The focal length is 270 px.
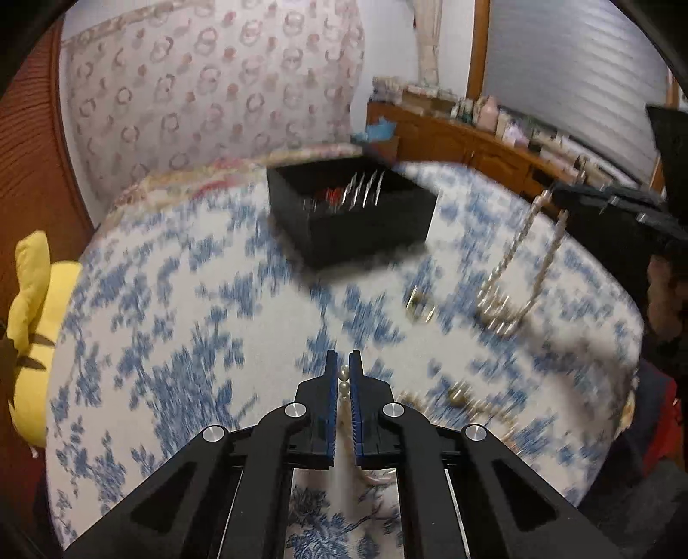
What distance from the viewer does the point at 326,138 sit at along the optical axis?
196.5cm

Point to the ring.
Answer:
(419, 308)

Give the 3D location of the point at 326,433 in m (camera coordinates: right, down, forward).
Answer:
(-0.005, 0.043, 0.073)

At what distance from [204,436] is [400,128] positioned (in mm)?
2119

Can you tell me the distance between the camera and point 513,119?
1.244 meters

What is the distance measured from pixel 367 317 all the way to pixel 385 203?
91 millimetres

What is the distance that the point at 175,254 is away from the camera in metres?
0.231

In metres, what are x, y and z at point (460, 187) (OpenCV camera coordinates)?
(0.193, -0.174, 0.383)

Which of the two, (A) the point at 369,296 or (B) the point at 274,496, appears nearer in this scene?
(B) the point at 274,496

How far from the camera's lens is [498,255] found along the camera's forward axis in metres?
0.255

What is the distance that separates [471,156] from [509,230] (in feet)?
4.335

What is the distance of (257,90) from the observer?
4.747ft

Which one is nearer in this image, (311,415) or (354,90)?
(311,415)

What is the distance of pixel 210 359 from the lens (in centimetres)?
15.6

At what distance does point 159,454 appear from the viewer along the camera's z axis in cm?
10.5

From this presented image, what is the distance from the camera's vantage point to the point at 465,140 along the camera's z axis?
1.260 metres

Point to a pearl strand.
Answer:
[343,385]

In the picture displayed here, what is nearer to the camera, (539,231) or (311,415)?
(311,415)

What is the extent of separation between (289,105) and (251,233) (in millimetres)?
1987
